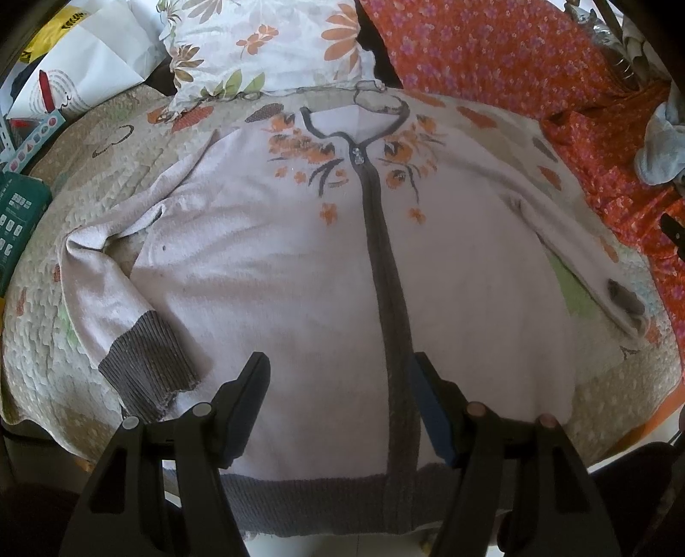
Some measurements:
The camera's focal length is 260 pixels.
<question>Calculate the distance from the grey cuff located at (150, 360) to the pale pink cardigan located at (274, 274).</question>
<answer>They're about 11.5 cm apart.</answer>
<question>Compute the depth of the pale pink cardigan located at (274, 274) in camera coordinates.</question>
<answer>Close to 19.7 cm.</answer>
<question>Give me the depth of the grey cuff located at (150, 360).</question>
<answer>It's 14.3 cm away.</answer>
